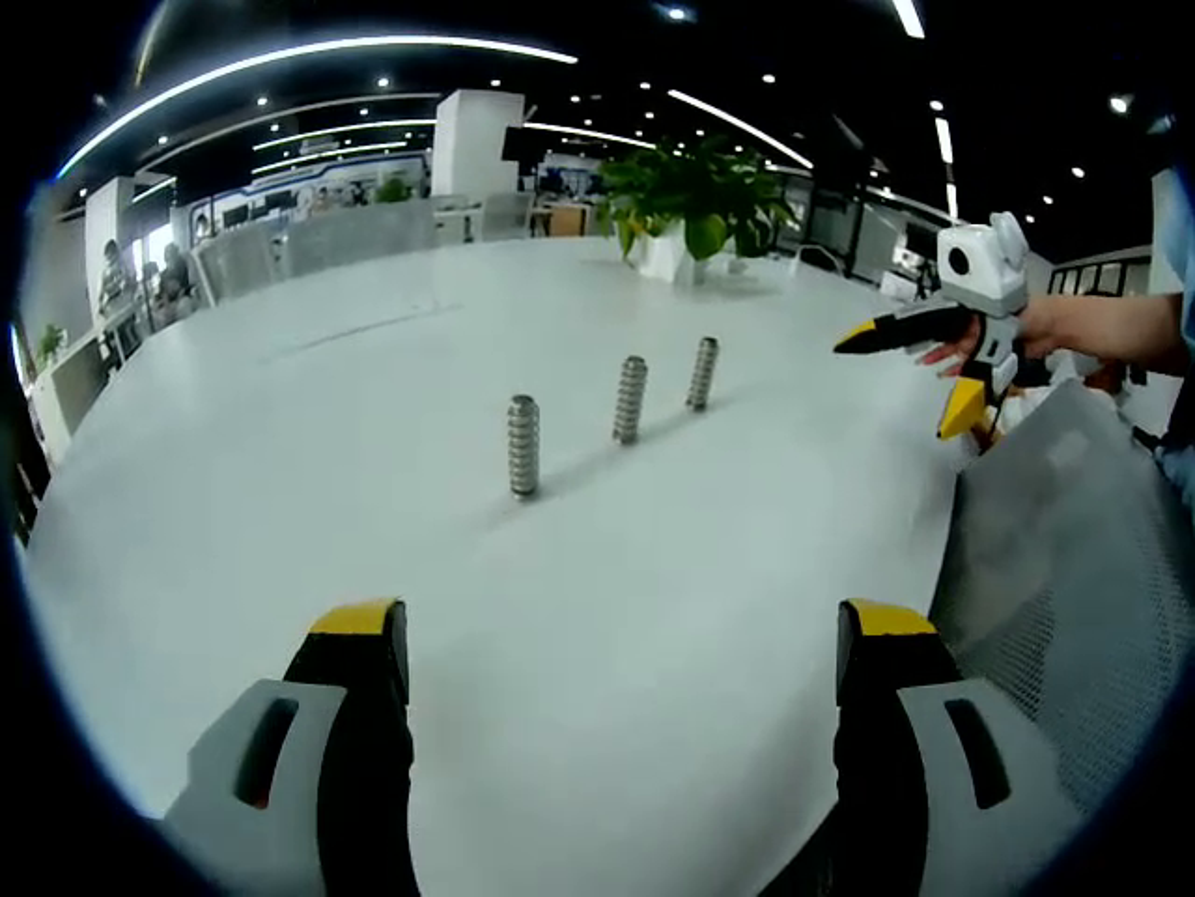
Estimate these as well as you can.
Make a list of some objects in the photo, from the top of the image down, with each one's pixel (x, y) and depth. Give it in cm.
1. green potted plant: [394, 189], 236.9 cm
2. green potted plant: [671, 210], 58.4 cm
3. metal spring: [708, 348], 28.0 cm
4. metal spring: [633, 369], 23.0 cm
5. metal spring: [523, 413], 17.9 cm

